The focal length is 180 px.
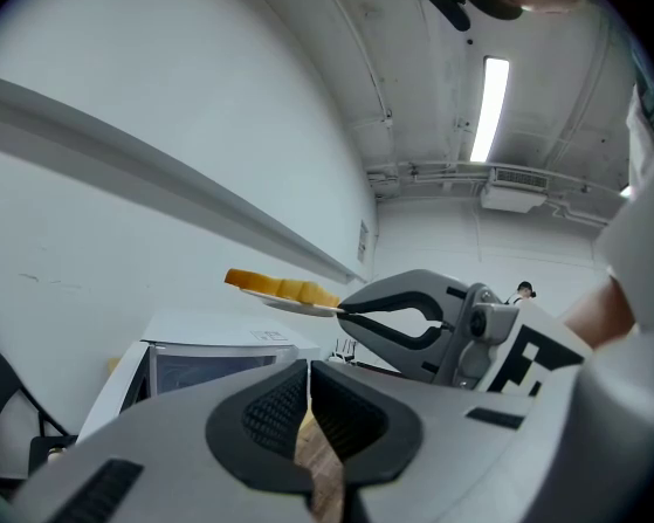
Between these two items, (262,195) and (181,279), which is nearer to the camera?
(181,279)

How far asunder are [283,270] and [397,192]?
2.83 metres

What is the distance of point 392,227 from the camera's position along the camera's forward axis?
10.689ft

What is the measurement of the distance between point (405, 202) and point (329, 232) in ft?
7.92

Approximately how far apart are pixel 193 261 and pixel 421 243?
3266mm

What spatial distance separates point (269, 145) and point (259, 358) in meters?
1.03

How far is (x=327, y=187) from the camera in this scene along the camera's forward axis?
4.949 feet

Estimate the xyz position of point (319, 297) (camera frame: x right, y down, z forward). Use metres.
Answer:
(-0.006, 0.033, 0.158)

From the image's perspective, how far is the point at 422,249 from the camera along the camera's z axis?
116.52 inches

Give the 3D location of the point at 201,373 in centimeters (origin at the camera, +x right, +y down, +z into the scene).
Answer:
(-41.2, 37.4, 43.4)

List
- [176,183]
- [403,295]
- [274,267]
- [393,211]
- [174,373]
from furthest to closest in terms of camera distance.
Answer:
[393,211]
[274,267]
[176,183]
[174,373]
[403,295]

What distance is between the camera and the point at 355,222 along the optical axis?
2216 mm

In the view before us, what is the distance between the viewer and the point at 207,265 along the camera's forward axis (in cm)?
74.1

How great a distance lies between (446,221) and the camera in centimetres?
289.4

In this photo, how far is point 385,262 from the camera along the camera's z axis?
124.39 inches

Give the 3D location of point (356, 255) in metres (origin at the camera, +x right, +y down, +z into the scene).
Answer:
(0.386, -0.079, 2.328)

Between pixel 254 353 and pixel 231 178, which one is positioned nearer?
pixel 254 353

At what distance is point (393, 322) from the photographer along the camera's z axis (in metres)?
2.81

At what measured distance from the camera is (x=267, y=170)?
33.99 inches

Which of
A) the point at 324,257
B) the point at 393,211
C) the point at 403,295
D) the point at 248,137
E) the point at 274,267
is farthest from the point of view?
the point at 393,211

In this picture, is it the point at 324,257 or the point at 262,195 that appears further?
the point at 324,257

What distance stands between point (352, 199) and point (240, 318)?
193.7 cm

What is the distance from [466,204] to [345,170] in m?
2.52
